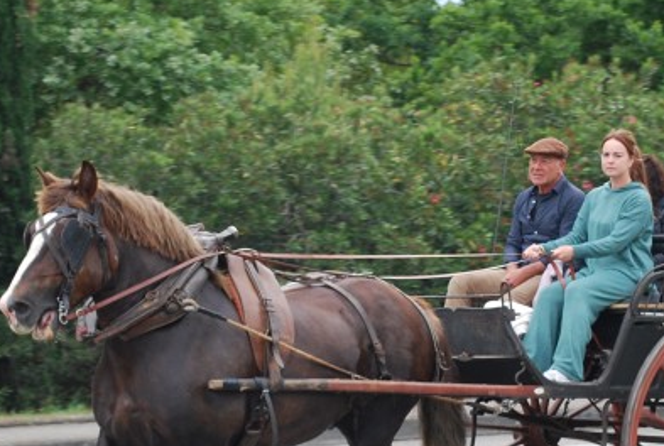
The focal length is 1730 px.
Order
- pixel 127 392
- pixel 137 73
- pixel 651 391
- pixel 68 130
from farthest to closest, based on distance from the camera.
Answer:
pixel 137 73 → pixel 68 130 → pixel 651 391 → pixel 127 392

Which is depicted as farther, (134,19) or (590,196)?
(134,19)

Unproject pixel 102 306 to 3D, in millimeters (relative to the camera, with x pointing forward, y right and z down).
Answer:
(7757, -1035, 377)

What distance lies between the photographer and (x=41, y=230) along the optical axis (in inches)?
298

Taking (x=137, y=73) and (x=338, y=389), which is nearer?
(x=338, y=389)

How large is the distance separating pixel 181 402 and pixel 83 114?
11596mm

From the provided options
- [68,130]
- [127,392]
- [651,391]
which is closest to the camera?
[127,392]

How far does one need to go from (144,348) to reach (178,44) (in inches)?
671

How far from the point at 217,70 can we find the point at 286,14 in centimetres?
550

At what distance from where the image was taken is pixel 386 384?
8.39 meters

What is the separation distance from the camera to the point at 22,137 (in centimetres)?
1875

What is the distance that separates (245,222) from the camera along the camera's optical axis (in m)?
18.4

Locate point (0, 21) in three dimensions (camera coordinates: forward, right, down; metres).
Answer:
(18.72, -3.59, -2.19)

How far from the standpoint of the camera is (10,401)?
1846 cm

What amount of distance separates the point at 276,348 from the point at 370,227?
10.8m

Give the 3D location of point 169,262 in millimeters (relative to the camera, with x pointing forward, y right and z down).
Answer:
(8073, -759, 186)

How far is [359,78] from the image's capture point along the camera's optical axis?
38.9m

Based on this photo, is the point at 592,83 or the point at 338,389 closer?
the point at 338,389

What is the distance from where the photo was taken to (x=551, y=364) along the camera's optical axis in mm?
9196

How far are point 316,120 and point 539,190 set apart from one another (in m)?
9.38

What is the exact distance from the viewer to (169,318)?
785 cm

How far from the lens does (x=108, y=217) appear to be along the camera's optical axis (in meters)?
7.93

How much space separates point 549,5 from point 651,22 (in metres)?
2.39
